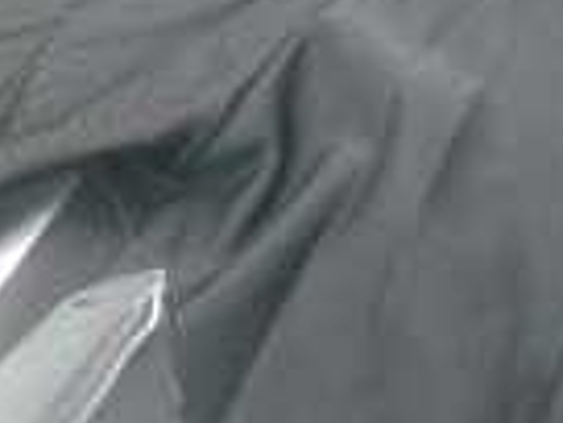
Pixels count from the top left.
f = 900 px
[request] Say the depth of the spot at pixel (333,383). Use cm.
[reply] 15.6cm
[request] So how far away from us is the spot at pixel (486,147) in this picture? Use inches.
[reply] 7.0in
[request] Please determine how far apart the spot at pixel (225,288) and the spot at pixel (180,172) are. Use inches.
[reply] 1.2in
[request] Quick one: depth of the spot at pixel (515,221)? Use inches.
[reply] 6.6in
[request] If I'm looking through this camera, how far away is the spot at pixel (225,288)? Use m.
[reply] 0.168m
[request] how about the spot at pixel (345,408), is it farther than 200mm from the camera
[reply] no
